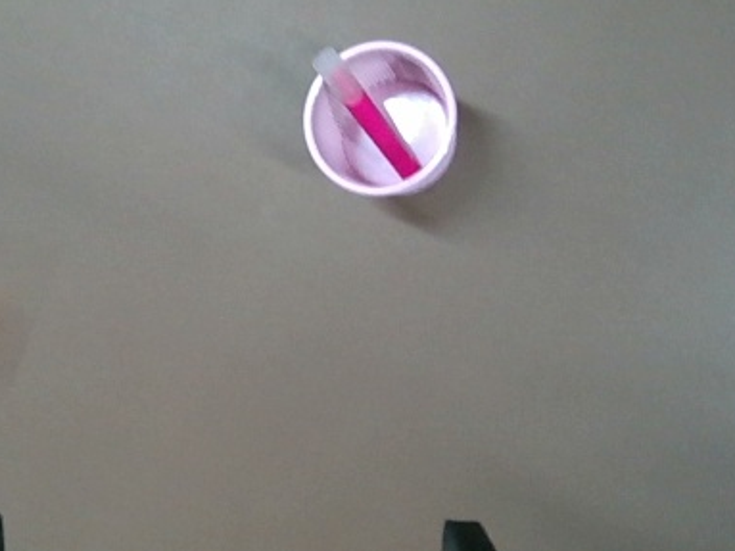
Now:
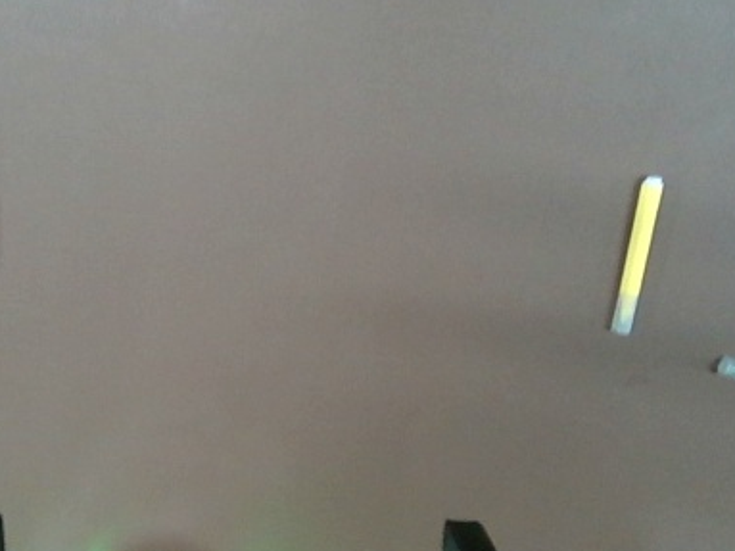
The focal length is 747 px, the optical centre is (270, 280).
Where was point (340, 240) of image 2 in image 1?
[338, 508]
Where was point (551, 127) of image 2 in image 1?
[605, 484]
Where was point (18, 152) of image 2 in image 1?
[62, 295]
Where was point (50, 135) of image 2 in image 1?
[97, 291]
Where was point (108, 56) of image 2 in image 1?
[175, 240]
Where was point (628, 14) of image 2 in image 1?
[729, 398]
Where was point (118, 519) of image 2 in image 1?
out of view
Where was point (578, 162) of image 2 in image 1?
[625, 533]
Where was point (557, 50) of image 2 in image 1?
[636, 406]
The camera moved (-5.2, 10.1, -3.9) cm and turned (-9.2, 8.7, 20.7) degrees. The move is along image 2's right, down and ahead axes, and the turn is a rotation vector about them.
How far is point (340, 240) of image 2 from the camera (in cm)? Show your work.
In image 1: (338, 508)
Lens distortion: small
Without the rotation = (338, 508) rotated by (9.2, -8.7, -20.7) degrees = (278, 366)
Shift in y = 366 - 240 = 126 px
Pixels from centre = 366 - 280 = 86 px
Depth = (focal length · move down - pixels from centre · move ahead) / shift = (747 · 10.1 - 86 · (-3.9)) / 126 = (7544.7 - (-335.4)) / 126 = 7880.1 / 126 = 62.5 cm
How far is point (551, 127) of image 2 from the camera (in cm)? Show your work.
In image 1: (605, 484)
Lens distortion: small
Without the rotation = (605, 484) rotated by (9.2, -8.7, -20.7) degrees = (499, 253)
Shift in y = 253 - 127 = 126 px
Pixels from centre = 253 - 280 = -27 px
Depth = (focal length · move down - pixels from centre · move ahead) / shift = (747 · 10.1 - (-27) · (-3.9)) / 126 = (7544.7 - 105.3) / 126 = 7439.4 / 126 = 59.0 cm
